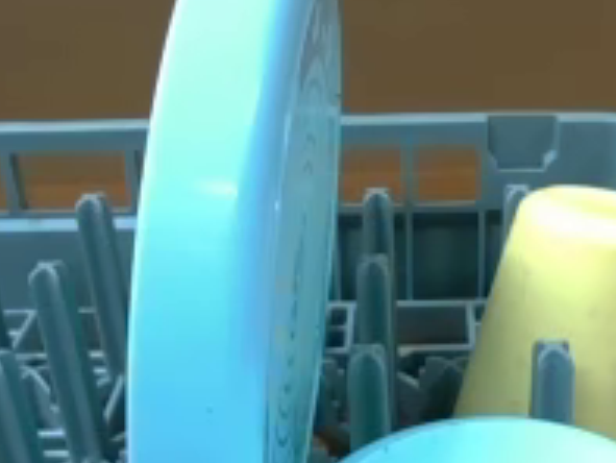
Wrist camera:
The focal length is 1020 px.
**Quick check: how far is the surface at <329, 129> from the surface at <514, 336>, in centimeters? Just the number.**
9.6

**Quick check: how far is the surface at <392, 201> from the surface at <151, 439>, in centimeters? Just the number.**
24.6

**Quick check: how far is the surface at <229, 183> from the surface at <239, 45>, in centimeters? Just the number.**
2.7

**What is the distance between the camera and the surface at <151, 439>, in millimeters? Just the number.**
189

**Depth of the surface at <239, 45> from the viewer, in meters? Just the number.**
0.194

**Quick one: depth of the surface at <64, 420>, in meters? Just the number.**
0.370

